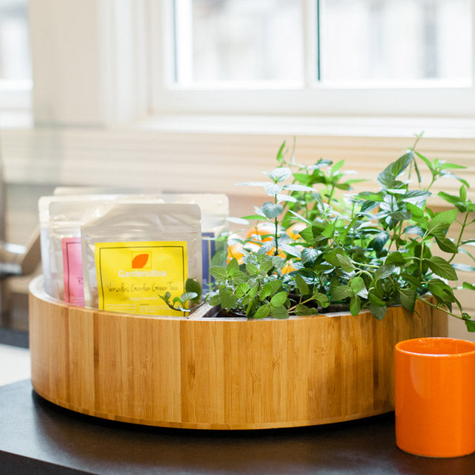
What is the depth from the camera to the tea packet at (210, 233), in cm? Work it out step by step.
Opposite edges: (162, 194), (205, 292)
Actual size across the line of sight ≈ 11.4 cm
Apparent size = √((205 − 162)² + (292 − 194)²) = 107 px
Focal length ≈ 1740 px
Distance from the camera = focal length × actual size / apparent size = 1740 × 11.4 / 107 = 185.4 cm
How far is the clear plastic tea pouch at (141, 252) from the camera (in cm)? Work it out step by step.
Opposite edges: (82, 258), (202, 259)
Actual size across the line of sight ≈ 12.1 cm
Apparent size = √((202 − 82)² + (259 − 258)²) = 120 px
Distance from the camera = focal length × actual size / apparent size = 1740 × 12.1 / 120 = 175.4 cm
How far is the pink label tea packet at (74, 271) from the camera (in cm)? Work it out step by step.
Opposite edges: (71, 237), (74, 305)
Actual size across the line of sight ≈ 7.2 cm
Apparent size = √((74 − 71)² + (305 − 237)²) = 68 px
Distance from the camera = focal length × actual size / apparent size = 1740 × 7.2 / 68 = 184.2 cm
